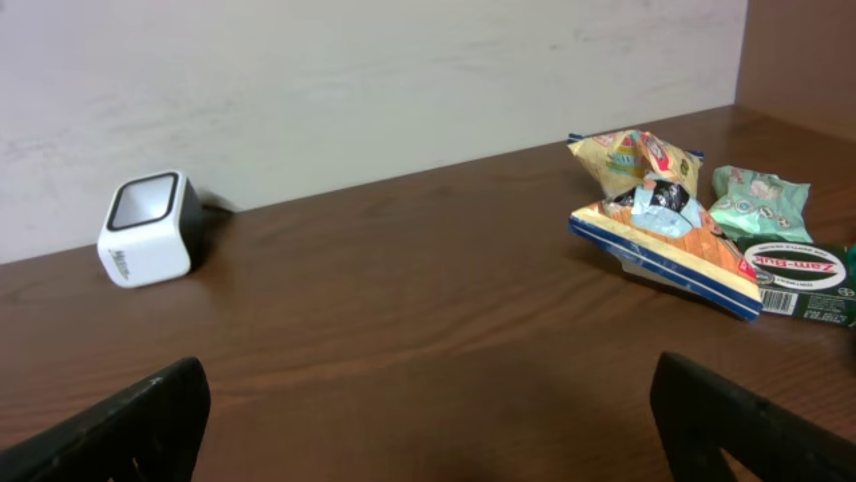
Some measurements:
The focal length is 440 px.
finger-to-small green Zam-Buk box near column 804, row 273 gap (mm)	330
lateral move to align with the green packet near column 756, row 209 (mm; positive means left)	-276
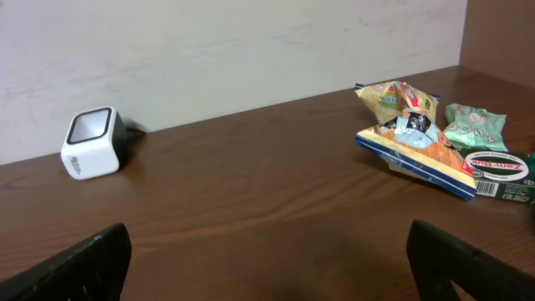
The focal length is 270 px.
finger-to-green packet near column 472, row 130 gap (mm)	388
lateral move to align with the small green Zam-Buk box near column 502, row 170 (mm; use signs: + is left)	-261
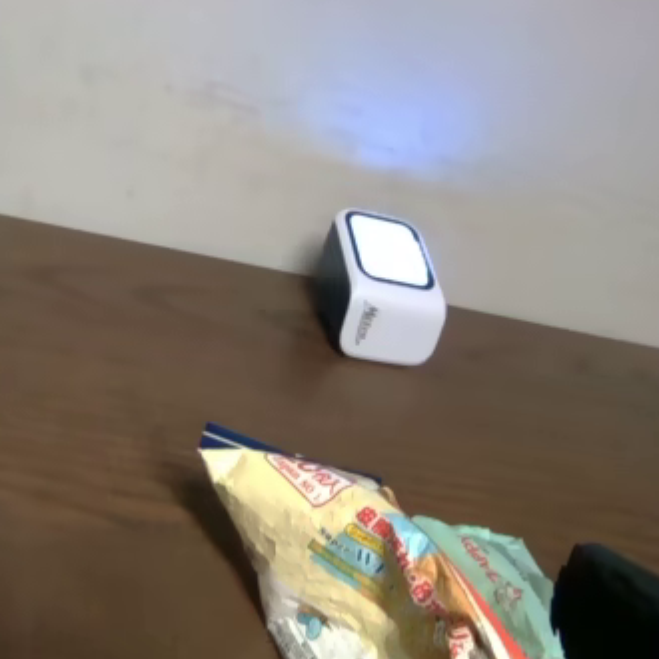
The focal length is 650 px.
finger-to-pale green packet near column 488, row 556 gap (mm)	224
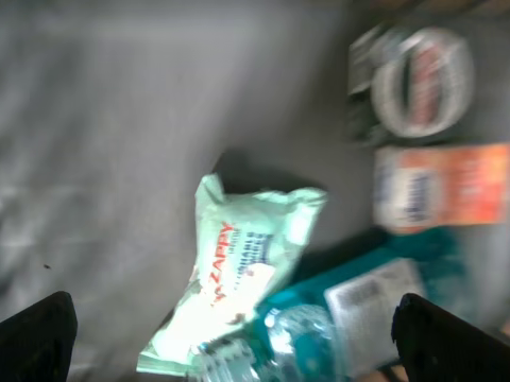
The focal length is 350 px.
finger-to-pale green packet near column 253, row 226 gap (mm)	99
